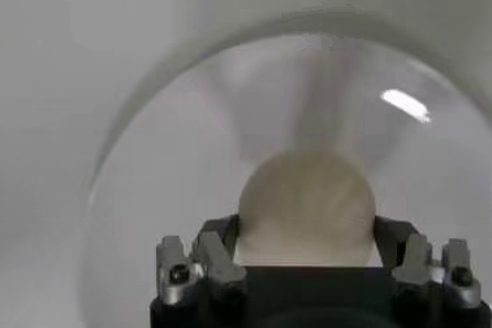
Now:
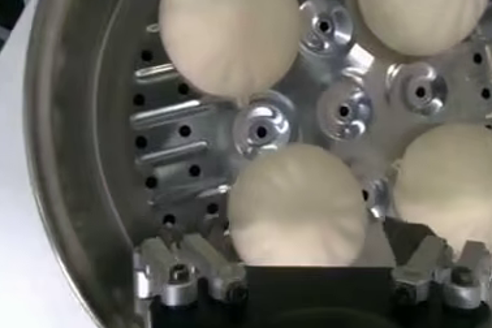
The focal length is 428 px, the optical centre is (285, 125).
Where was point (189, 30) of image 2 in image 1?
out of view
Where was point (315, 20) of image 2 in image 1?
out of view
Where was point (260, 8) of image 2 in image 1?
out of view
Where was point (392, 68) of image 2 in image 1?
out of view
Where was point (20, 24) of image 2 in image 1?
out of view
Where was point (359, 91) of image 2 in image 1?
out of view
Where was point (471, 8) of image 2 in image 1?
out of view
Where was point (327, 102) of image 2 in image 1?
out of view
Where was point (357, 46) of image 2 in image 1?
out of view
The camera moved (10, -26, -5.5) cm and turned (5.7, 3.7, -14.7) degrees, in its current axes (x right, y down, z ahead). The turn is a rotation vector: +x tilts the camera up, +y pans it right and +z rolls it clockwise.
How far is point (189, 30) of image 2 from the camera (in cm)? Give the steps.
In image 1: out of view, so can't triangulate
Depth ≈ 20.1 cm
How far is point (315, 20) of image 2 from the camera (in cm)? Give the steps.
In image 1: out of view, so can't triangulate
Depth ≈ 25.3 cm
